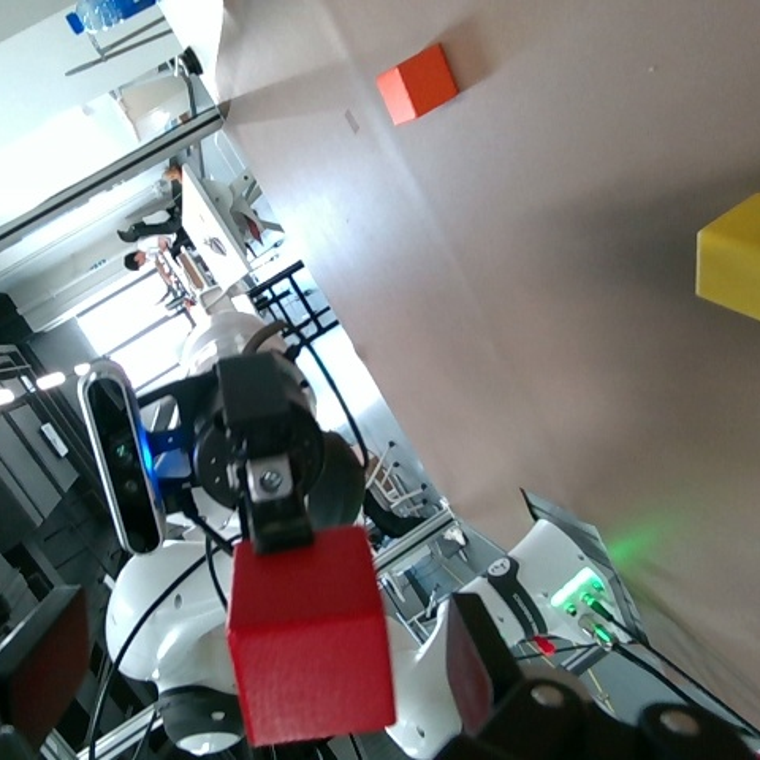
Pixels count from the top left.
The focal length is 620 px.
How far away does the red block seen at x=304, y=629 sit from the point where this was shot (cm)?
From the look of it, the red block seen at x=304, y=629 is 28.4 cm from the camera.
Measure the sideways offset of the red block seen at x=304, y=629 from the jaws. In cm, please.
For the fingers to line up with the red block seen at x=304, y=629, the hand should shift 0.7 cm right.
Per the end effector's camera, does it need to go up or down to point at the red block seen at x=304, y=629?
To face the red block seen at x=304, y=629 head-on, the arm should shift in its camera frame down.
